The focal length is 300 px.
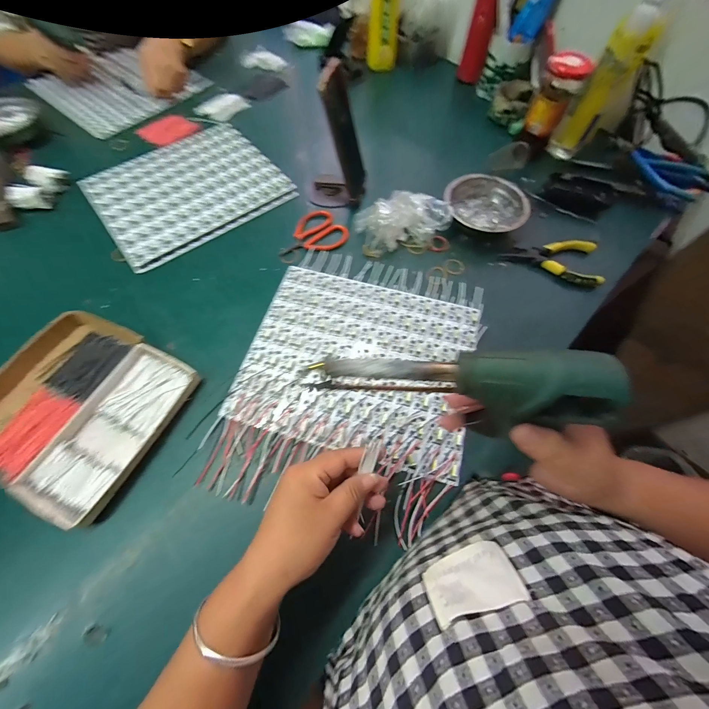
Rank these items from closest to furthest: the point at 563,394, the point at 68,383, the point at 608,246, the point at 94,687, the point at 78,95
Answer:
the point at 563,394 → the point at 94,687 → the point at 68,383 → the point at 608,246 → the point at 78,95

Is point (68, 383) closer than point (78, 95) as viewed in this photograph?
Yes

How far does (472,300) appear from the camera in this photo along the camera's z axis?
425 millimetres

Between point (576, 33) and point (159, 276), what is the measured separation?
0.851 metres

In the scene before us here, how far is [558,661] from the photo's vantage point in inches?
5.89

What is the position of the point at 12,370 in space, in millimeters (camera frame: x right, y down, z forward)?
(-411, 20, 358)

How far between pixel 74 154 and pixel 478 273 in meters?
0.766

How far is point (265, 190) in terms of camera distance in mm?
509

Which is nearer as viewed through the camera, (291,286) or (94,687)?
(94,687)

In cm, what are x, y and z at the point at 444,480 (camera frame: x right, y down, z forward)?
(10.1, 14.1, 33.2)

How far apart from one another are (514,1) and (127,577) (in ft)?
3.320

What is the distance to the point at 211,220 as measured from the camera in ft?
1.577

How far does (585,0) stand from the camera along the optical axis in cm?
51.8

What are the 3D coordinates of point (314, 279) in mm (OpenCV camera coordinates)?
(-59, -112, 446)

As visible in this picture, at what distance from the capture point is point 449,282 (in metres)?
0.443

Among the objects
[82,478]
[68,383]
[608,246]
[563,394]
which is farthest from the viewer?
[608,246]

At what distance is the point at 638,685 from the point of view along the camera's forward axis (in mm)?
131

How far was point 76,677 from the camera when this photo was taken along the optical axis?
0.264 m

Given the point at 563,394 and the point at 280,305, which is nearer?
the point at 563,394

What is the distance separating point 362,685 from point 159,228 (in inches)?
23.09

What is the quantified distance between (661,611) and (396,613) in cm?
14.2

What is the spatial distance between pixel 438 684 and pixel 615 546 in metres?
0.133

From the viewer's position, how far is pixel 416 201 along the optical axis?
467mm
